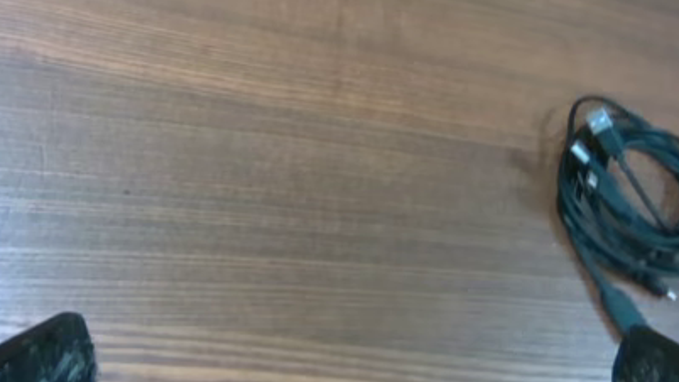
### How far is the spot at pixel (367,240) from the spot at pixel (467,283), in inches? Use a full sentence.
Going straight from the spot at pixel (367,240) to the spot at pixel (467,283) covers 2.3 in.

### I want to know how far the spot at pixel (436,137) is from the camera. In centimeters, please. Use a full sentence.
Along the camera's viewing axis, the spot at pixel (436,137) is 31.8 cm out.

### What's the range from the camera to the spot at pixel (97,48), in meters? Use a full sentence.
In this image, the depth of the spot at pixel (97,48) is roughly 0.281 m.

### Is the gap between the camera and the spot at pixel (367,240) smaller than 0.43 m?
Yep.

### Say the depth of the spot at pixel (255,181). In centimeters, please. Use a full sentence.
The spot at pixel (255,181) sits 27.7 cm from the camera.

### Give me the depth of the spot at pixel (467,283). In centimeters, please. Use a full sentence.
In camera coordinates, the spot at pixel (467,283) has a depth of 28.8 cm.

